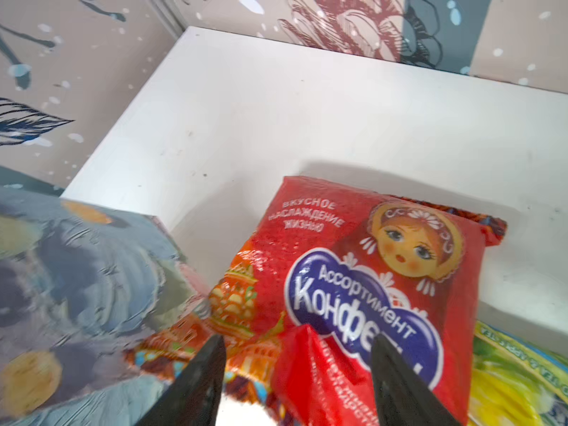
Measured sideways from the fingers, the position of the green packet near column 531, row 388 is 0.157 metres right.
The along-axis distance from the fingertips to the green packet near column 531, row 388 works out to 0.032 metres.
